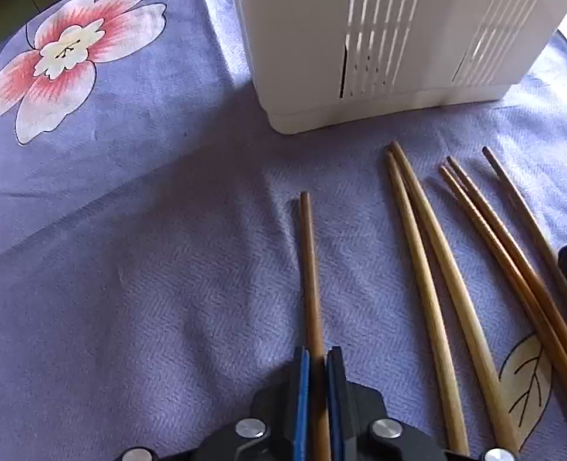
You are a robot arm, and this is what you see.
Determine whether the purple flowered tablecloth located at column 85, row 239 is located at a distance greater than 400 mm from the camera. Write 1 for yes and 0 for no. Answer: 0
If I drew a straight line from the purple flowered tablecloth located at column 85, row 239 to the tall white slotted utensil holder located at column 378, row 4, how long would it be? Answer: 153 mm.
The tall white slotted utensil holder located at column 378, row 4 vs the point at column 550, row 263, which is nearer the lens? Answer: The tall white slotted utensil holder located at column 378, row 4.
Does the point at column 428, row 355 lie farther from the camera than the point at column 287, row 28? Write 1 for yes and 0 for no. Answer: 1
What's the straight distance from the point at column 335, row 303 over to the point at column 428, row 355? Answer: 41 mm.
